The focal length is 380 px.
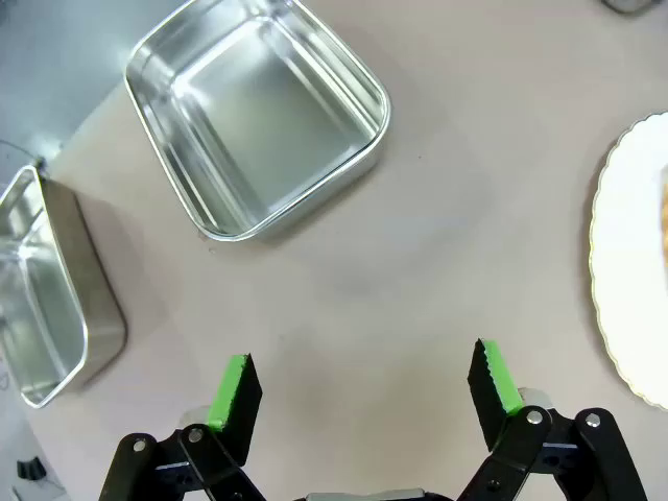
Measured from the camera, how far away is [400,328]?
231mm

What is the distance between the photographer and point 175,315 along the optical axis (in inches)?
10.25

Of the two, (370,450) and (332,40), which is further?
(370,450)

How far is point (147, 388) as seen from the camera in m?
0.261

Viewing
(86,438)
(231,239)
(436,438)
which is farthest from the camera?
(86,438)

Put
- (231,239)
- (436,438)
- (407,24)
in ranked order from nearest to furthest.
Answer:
(231,239) < (436,438) < (407,24)

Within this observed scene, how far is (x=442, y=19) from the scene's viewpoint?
0.791 ft

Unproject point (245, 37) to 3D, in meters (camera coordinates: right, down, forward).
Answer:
(-0.071, -0.177, 0.265)

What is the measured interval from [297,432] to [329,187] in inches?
6.37

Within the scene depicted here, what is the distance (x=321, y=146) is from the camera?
24.9 centimetres

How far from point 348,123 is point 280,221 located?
8.7cm

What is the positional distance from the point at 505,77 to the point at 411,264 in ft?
0.494

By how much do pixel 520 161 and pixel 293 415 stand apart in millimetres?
227

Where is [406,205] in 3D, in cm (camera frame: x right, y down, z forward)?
(4.6, -3.2, 23.6)

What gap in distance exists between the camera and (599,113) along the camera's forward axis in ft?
0.703

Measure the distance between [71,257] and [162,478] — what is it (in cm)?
22.1

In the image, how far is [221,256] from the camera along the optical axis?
25.6 cm

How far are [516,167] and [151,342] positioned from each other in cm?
29.0

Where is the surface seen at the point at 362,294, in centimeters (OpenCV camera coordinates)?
(1.8, 2.4, 23.7)

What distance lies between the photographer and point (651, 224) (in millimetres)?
193

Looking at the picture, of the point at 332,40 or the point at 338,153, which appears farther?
the point at 338,153

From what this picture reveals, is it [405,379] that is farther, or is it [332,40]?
[405,379]

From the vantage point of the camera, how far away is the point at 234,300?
9.94 inches
